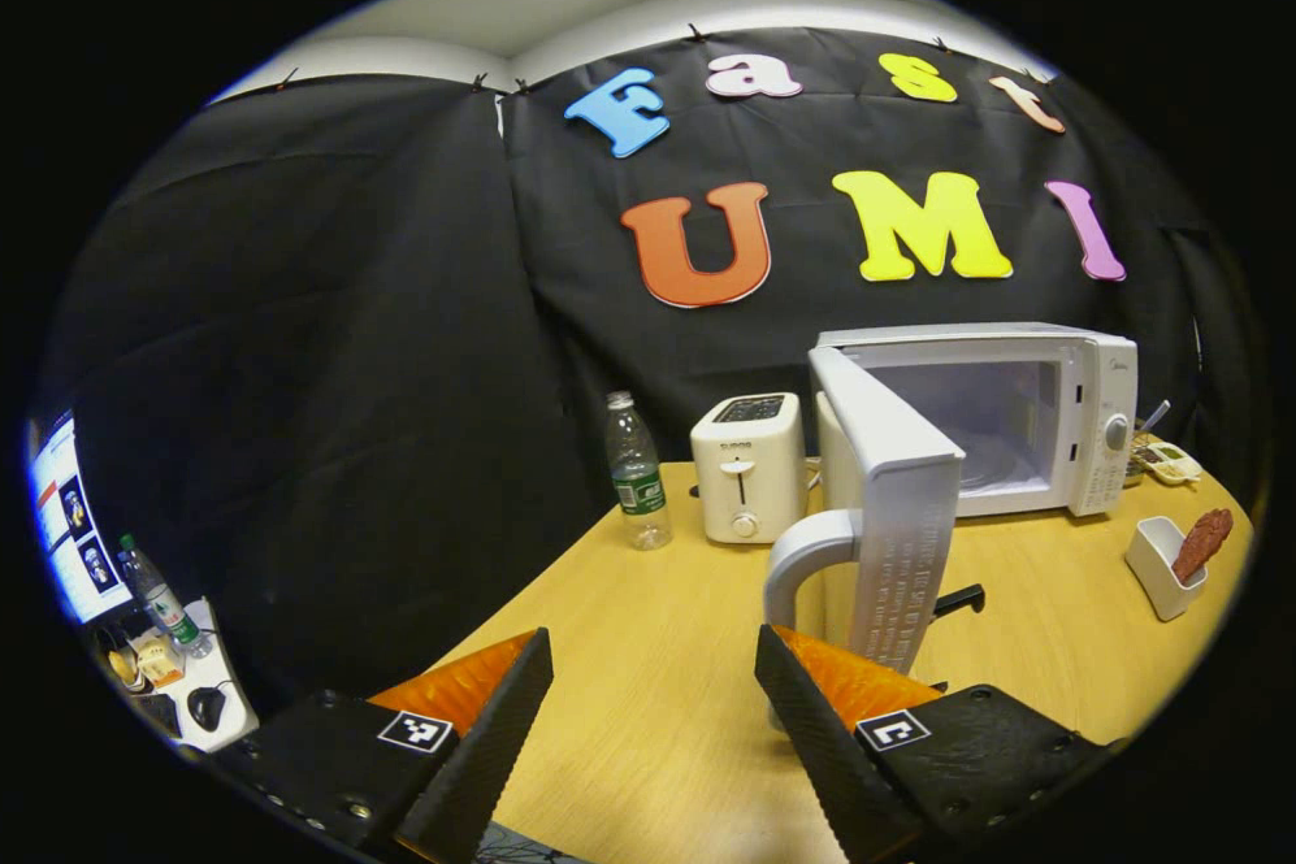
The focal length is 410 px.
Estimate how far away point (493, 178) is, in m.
0.663
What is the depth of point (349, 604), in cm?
55.9
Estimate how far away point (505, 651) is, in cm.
12.1
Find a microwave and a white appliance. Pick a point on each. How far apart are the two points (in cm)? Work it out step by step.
Microwave: pixel (976, 413), depth ≈ 45.5 cm
White appliance: pixel (746, 433), depth ≈ 42.2 cm
Offset in the image plane ≈ 35.0 cm
Depth offset = 45.5 - 42.2 = 3.3 cm
Total distance = √(offset in the image plane² + depth offset²) = √(35.0² + 3.3²) = 35.2 cm
